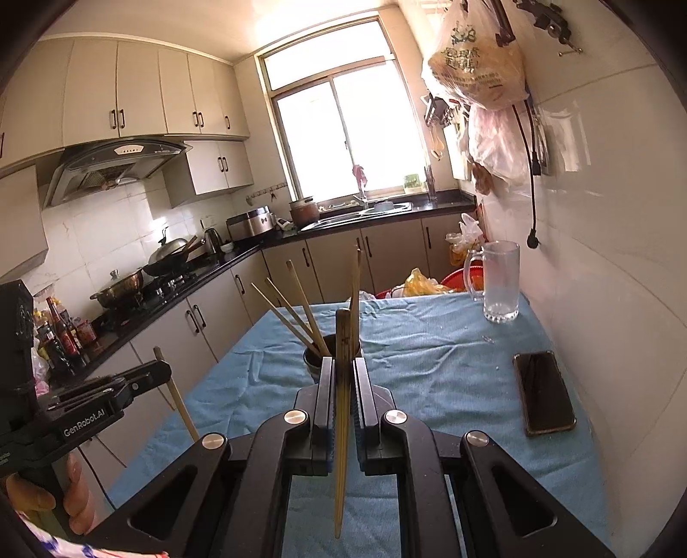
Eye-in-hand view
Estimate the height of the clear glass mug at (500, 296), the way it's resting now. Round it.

15 cm

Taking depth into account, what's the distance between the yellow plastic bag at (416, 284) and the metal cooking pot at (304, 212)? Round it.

131 cm

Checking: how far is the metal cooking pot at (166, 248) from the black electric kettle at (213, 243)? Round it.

61 cm

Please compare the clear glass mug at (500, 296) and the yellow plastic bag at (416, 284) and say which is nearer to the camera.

the clear glass mug

